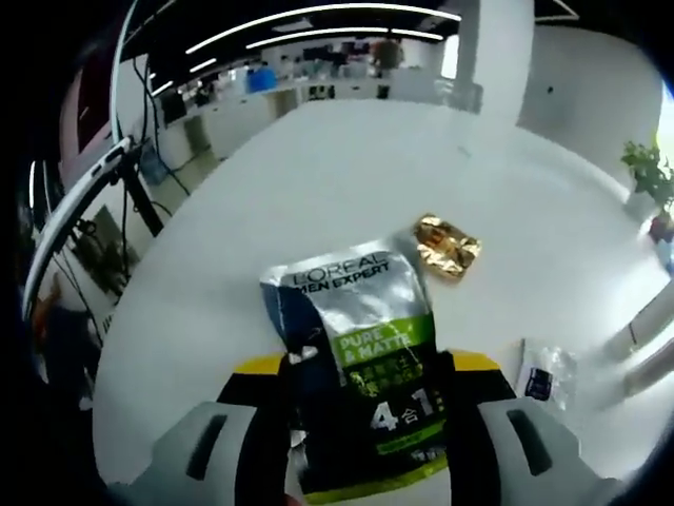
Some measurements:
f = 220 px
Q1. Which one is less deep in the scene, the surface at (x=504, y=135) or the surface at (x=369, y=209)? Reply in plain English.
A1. Checking the surface at (x=504, y=135) against the surface at (x=369, y=209), the one with less depth is the surface at (x=369, y=209).

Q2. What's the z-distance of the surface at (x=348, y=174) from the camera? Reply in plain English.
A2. The depth of the surface at (x=348, y=174) is 0.265 meters.

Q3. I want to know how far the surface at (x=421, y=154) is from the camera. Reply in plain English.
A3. In camera coordinates, the surface at (x=421, y=154) has a depth of 0.317 meters.

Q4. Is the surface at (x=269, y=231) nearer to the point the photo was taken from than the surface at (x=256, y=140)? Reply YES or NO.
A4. YES

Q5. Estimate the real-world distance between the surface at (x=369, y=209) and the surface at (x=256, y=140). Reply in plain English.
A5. In the real scene, the surface at (x=369, y=209) and the surface at (x=256, y=140) are separated by 0.357 meters, point to point.

